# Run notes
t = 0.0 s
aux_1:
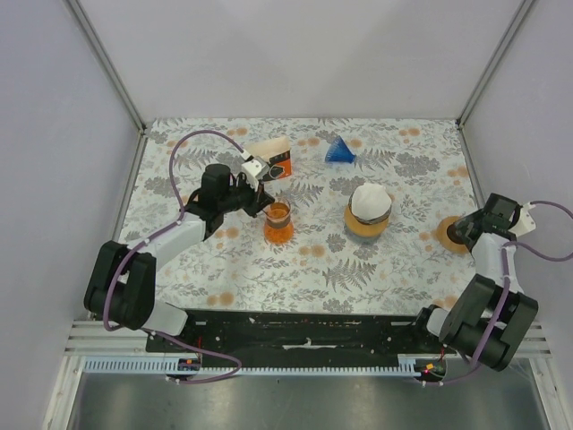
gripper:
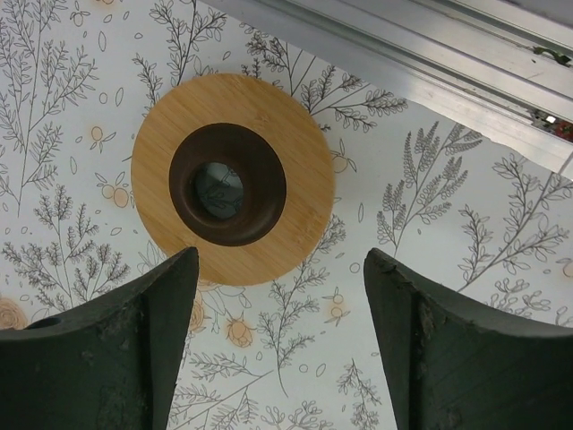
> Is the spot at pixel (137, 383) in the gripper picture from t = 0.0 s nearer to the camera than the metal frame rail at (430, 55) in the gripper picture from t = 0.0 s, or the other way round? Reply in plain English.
Closer: the spot at pixel (137, 383) in the gripper picture from t = 0.0 s
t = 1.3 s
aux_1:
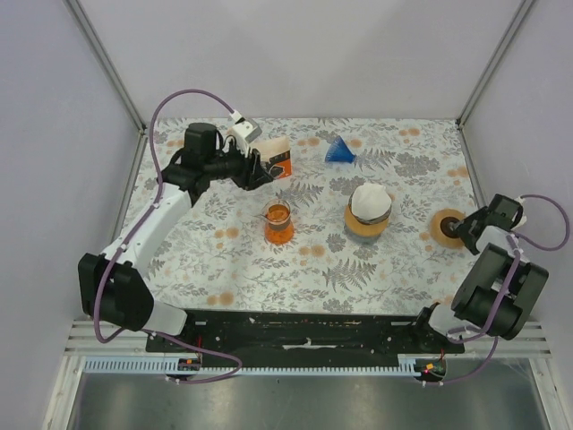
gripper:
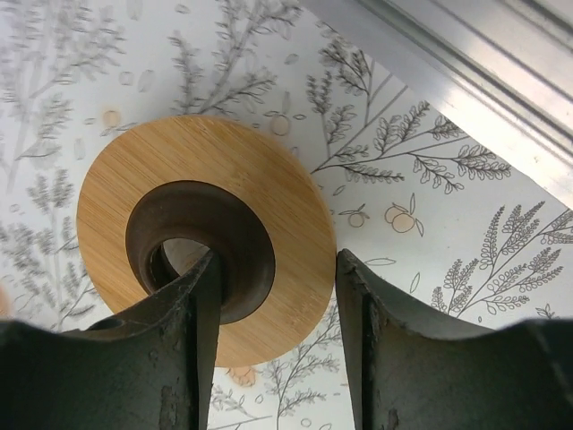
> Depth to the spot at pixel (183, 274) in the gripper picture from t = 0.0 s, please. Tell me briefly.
Close to 13.0 cm.
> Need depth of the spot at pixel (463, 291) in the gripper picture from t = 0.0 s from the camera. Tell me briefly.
Estimated at 19.4 cm.
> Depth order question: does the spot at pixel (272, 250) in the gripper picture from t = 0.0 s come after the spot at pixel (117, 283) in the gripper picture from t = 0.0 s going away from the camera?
Nope
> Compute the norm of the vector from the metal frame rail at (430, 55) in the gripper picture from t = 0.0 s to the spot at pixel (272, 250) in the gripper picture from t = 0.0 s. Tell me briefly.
Roughly 13.1 cm.
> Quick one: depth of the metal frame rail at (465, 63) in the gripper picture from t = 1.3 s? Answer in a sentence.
The metal frame rail at (465, 63) in the gripper picture from t = 1.3 s sits about 13.5 cm away.
